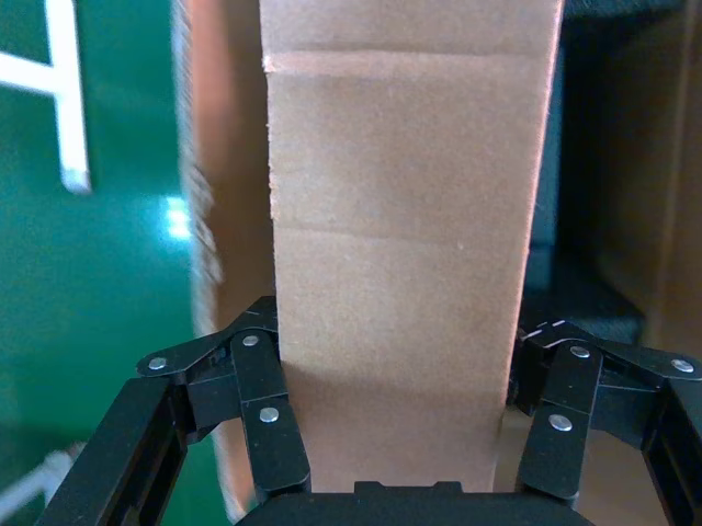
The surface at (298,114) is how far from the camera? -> 9.8 cm
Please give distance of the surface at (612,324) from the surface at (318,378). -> 30.8 cm
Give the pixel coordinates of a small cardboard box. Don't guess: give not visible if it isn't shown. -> (404,274)
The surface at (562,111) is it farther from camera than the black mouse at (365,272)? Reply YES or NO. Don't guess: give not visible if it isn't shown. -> not visible
